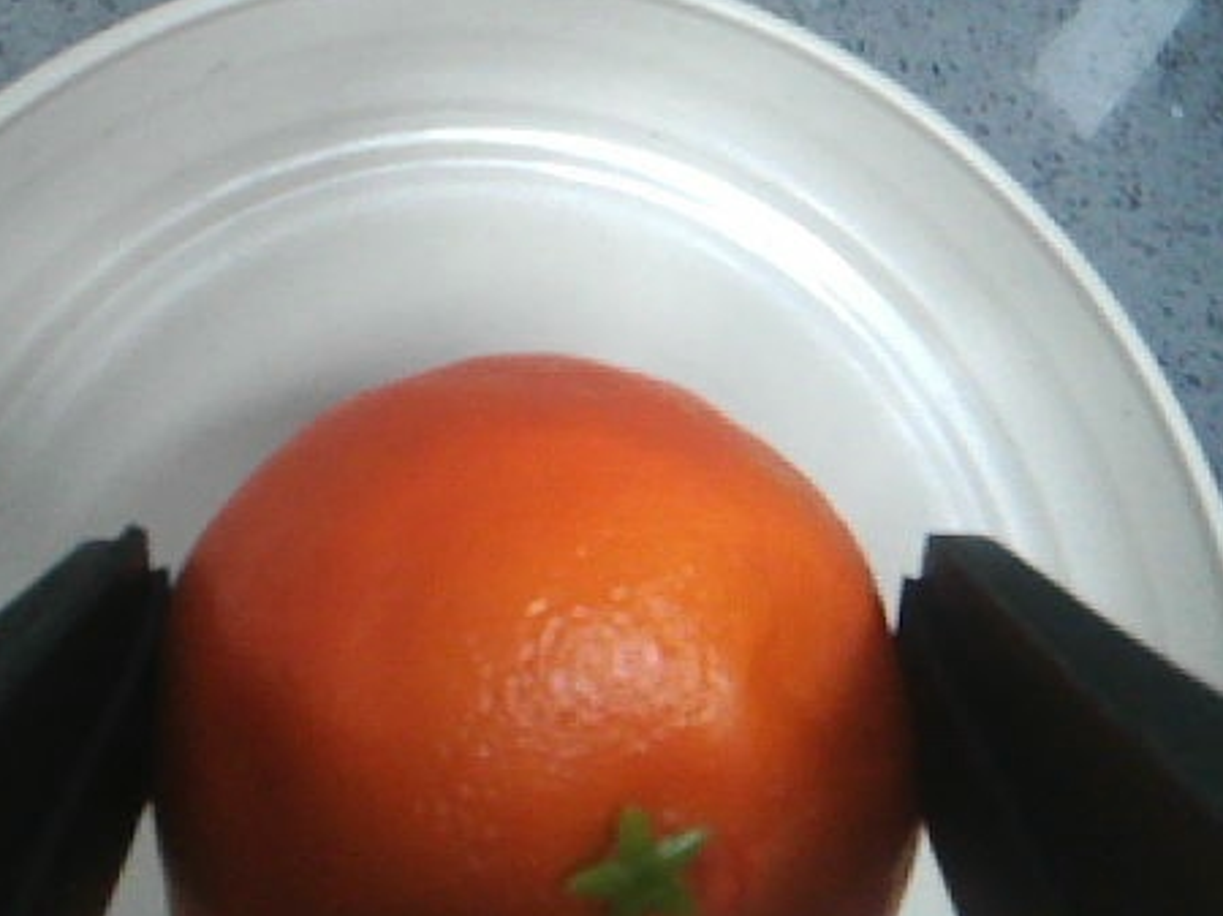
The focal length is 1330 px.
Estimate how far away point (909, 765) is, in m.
0.107
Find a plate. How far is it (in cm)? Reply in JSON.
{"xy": [319, 180], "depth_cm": 19.2}
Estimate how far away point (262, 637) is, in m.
0.098
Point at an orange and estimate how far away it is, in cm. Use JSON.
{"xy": [536, 737], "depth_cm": 8.9}
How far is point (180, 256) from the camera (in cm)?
18.7
